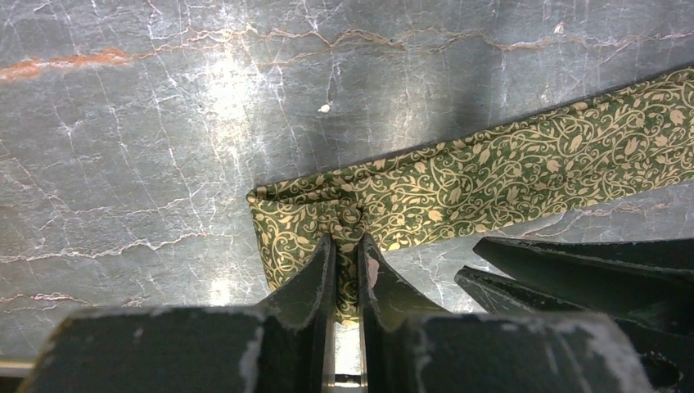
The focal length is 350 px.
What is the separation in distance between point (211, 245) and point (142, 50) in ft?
0.30

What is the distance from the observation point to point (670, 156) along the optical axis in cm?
17.3

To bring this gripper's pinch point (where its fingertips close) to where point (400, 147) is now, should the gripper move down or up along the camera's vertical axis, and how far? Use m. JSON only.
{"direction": "up", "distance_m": 0.042}

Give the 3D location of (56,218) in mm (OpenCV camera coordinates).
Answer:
(-136, 10, 162)

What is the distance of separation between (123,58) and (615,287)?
20.3 centimetres

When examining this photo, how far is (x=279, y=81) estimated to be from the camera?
148mm

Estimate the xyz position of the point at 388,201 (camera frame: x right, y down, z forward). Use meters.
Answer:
(0.017, 0.002, 0.165)

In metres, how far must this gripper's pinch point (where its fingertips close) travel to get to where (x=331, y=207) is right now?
0.02

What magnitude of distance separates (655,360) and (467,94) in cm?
11.4

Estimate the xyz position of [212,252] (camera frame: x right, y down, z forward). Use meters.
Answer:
(-0.070, 0.028, 0.177)

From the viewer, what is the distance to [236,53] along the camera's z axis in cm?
14.2

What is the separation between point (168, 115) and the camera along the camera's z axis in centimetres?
14.9

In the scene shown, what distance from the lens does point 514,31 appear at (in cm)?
14.9

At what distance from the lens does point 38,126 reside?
0.14 meters

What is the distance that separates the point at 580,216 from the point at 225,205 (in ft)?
0.61

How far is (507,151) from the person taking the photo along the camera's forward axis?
0.16m

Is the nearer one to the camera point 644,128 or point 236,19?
point 236,19

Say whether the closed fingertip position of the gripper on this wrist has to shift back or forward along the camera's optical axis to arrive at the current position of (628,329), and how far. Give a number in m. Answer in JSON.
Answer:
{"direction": "back", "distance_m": 0.048}

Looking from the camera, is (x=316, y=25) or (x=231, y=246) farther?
(x=231, y=246)

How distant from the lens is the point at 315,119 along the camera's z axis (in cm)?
15.6

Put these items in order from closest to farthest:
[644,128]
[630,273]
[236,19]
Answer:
[630,273] → [236,19] → [644,128]

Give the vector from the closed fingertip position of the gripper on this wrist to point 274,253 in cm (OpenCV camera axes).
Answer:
(-3.2, 0.6, 0.6)

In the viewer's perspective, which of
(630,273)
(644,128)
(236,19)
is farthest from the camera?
(644,128)

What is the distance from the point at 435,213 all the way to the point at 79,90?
16.1 centimetres

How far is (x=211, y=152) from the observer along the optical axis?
15.7 centimetres

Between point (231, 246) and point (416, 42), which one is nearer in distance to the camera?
point (416, 42)

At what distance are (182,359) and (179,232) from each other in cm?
15.6
